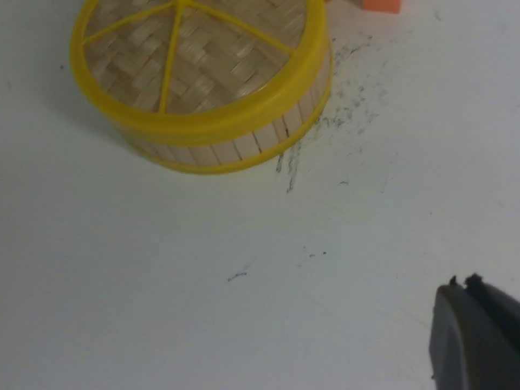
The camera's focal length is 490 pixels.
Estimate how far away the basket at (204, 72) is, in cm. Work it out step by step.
Actual size ~ 21.2 cm
Edges: (79, 86), (329, 86)
Size in the image = 329 - 79 = 250 px
Depth = focal length * actual size / size in the image = 490 * 21.2 / 250 = 41.6 cm
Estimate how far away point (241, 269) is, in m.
0.411
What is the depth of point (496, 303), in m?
0.107
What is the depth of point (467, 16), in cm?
45.6
